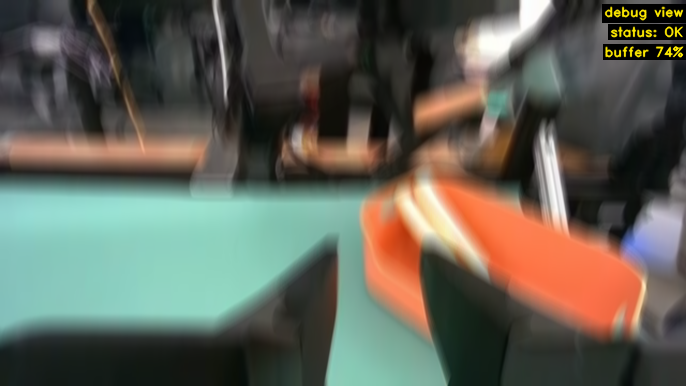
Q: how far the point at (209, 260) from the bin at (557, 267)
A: 33.1cm.
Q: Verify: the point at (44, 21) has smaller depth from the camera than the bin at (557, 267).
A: No.
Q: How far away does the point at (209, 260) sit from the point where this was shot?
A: 34.2cm.
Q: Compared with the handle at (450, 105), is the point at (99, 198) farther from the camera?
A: Yes.
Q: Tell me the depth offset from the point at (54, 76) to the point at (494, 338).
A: -209.6cm.
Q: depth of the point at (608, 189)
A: 53.4cm.
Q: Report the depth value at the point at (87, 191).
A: 41.5cm.
